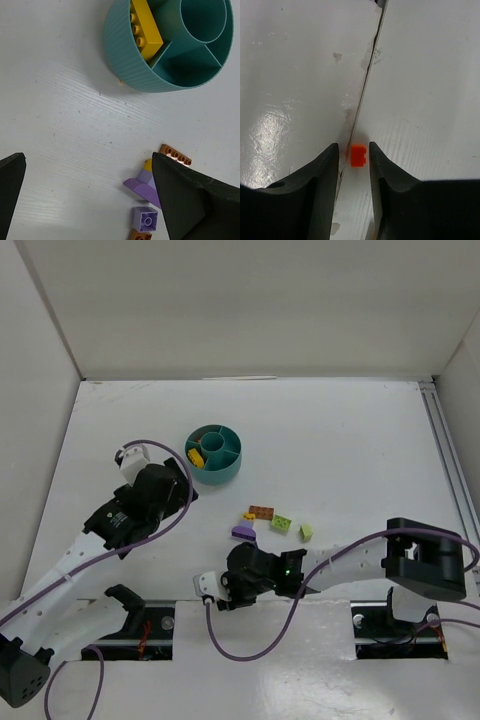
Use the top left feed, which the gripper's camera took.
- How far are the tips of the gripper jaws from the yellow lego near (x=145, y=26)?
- 15.5 cm
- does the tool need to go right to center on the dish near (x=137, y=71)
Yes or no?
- yes
